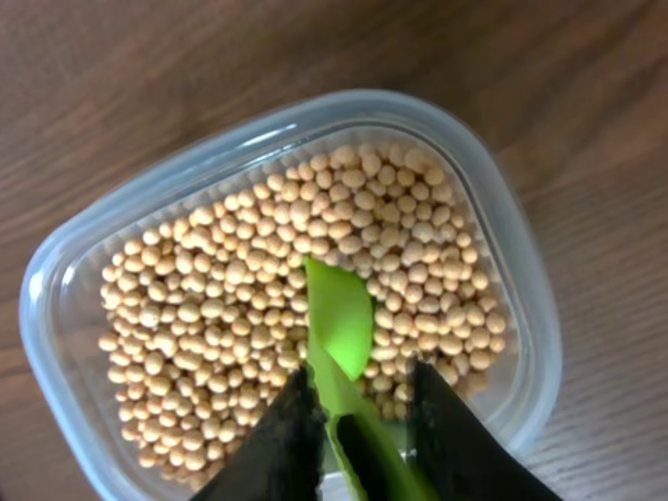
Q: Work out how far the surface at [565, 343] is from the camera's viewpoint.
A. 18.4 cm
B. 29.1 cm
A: A
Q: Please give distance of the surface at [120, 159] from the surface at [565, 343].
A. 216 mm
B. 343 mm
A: A
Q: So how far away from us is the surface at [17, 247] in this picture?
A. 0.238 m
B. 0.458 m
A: A
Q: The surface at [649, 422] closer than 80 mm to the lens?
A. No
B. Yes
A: A
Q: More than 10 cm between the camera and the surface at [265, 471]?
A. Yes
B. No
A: B
